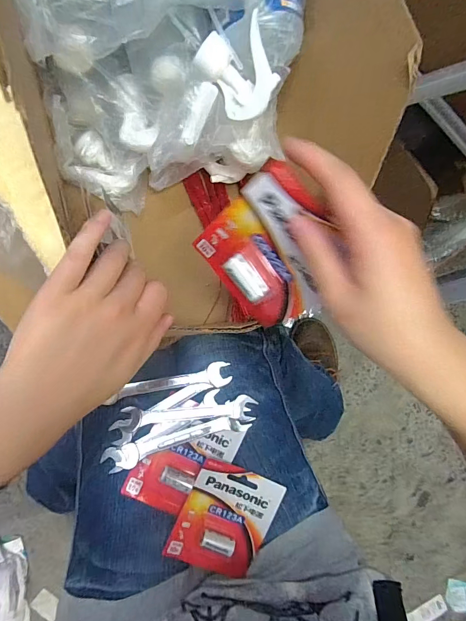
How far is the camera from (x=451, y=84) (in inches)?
14.38

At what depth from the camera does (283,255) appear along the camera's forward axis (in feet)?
0.81

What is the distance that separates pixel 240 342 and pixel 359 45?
11.10 inches

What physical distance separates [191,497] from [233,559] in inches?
3.31

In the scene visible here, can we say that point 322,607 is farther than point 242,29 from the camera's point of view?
Yes

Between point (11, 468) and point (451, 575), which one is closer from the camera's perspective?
point (11, 468)

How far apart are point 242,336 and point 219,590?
26.5 centimetres

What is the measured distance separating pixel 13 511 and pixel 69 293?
0.74 m

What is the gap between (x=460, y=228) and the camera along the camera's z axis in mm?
659

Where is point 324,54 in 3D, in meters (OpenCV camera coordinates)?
(0.073, -0.206, 0.304)

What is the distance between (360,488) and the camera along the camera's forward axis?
840 mm

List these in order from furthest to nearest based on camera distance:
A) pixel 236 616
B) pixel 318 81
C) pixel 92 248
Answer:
1. pixel 236 616
2. pixel 318 81
3. pixel 92 248

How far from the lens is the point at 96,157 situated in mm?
368

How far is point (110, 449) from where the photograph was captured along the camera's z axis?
38.3 cm

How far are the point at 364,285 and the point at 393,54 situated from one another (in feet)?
0.56

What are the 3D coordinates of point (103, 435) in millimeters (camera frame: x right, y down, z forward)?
(-134, 130, 389)

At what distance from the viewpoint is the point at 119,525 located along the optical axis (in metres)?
0.38

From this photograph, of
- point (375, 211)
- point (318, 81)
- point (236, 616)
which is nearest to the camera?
point (375, 211)

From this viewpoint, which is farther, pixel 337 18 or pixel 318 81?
pixel 318 81

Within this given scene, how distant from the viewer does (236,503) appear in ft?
1.28

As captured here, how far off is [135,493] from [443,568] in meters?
0.84

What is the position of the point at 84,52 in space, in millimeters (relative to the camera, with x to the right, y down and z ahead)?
(-114, -198, 288)

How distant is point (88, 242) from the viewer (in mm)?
223
